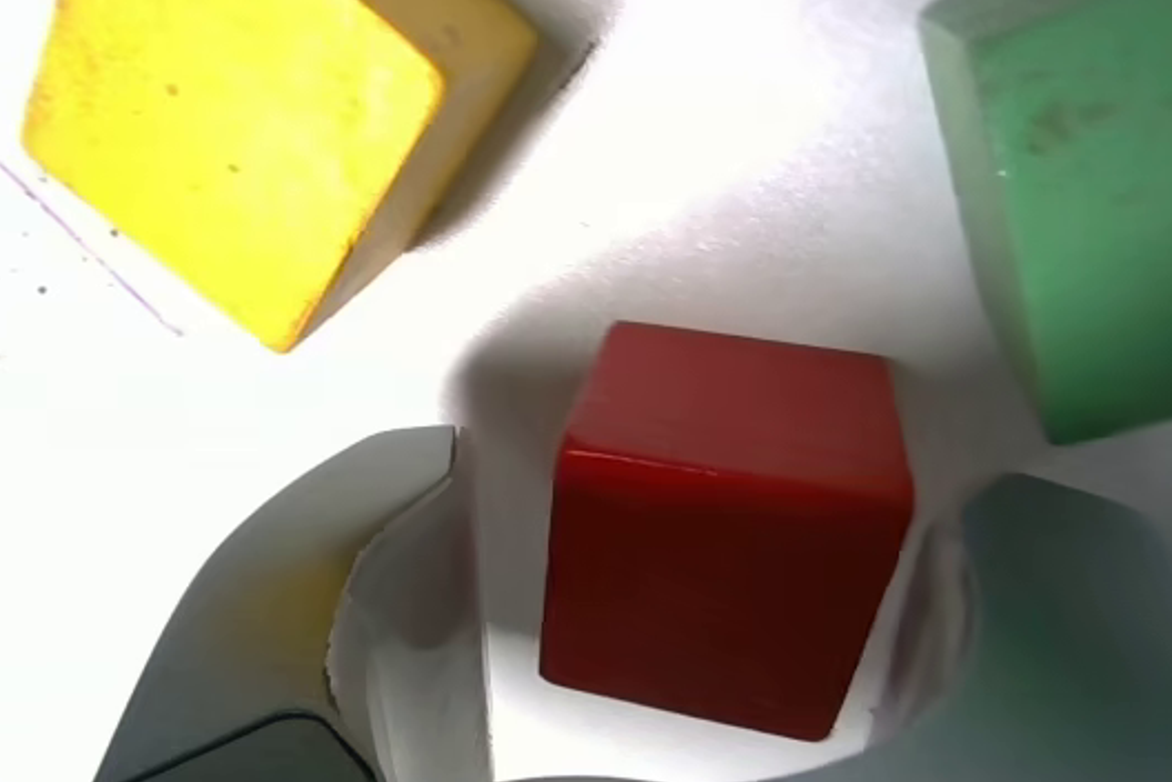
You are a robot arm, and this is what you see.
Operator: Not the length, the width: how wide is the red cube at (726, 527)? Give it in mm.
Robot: about 39 mm
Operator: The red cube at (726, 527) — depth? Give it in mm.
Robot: about 99 mm
